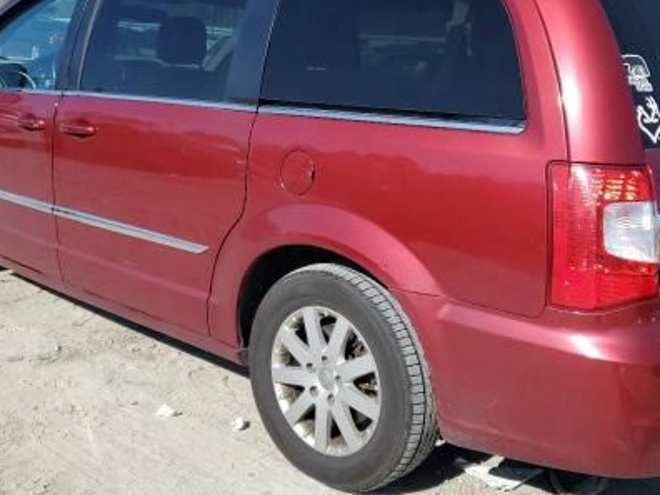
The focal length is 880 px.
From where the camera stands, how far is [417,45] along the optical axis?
2.85 m

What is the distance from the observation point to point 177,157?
3502 millimetres

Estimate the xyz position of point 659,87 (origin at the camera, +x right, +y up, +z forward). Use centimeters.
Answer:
(100, 49, 264)

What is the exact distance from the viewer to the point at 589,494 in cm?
316

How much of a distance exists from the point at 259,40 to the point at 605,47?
4.44ft

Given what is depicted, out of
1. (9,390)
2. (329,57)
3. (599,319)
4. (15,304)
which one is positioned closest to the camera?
(599,319)

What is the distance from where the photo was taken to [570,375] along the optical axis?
247 cm

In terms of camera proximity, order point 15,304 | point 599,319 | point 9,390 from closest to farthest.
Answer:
point 599,319
point 9,390
point 15,304

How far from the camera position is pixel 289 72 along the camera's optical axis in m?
3.20

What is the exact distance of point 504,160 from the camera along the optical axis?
8.33ft

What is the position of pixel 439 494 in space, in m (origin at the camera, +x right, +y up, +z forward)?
(0.39, -0.88, 3.16)

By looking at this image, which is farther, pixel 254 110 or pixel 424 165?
pixel 254 110

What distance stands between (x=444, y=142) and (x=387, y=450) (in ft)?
3.39

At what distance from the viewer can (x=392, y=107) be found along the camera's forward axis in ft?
9.38

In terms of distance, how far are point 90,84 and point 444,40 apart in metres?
1.93

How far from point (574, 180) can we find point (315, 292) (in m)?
1.01

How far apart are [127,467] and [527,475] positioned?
147 cm

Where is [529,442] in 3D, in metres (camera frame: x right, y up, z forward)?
(0.60, -0.59, 2.64)

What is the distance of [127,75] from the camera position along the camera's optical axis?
3900 millimetres

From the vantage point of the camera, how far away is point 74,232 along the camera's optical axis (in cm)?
413

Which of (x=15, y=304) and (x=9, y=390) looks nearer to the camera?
(x=9, y=390)

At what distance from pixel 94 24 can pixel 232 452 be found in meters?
2.09

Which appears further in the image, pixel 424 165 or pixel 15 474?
pixel 15 474
